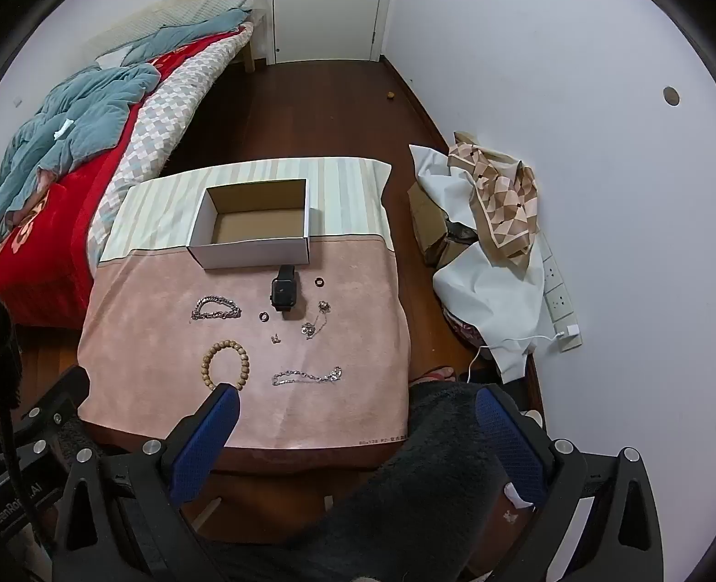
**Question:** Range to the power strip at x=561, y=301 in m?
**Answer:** 0.651

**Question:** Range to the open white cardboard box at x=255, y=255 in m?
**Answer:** 0.393

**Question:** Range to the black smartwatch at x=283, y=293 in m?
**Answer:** 0.363

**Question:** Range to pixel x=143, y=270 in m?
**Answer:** 0.399

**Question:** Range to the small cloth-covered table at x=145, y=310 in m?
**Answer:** 0.372

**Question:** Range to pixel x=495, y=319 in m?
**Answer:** 0.698

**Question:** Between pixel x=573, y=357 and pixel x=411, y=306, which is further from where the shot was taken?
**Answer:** pixel x=411, y=306

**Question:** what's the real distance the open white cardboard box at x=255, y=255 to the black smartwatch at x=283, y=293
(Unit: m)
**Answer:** 0.082

